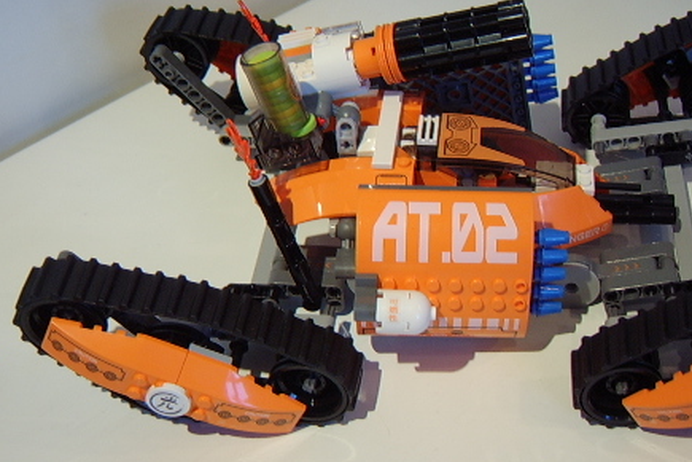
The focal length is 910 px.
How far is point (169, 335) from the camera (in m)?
0.34
